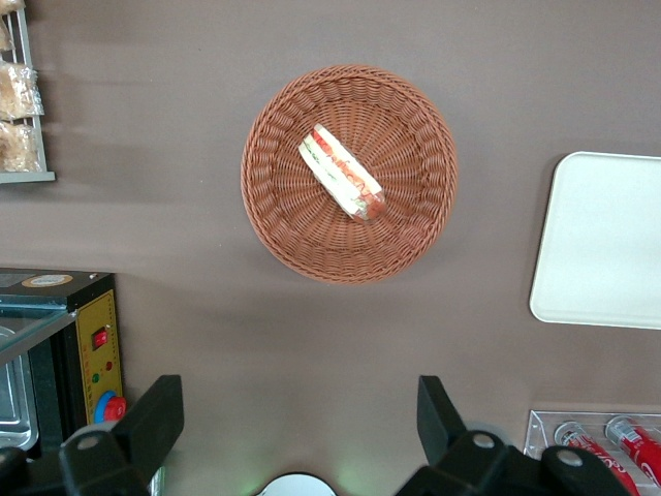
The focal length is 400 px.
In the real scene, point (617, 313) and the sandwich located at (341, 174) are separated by 51 cm, point to point.
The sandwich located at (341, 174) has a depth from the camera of 50 cm.
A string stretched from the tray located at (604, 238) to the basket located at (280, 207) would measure 50 cm.
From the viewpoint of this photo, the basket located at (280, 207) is 59 cm away.
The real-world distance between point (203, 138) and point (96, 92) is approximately 16 cm.
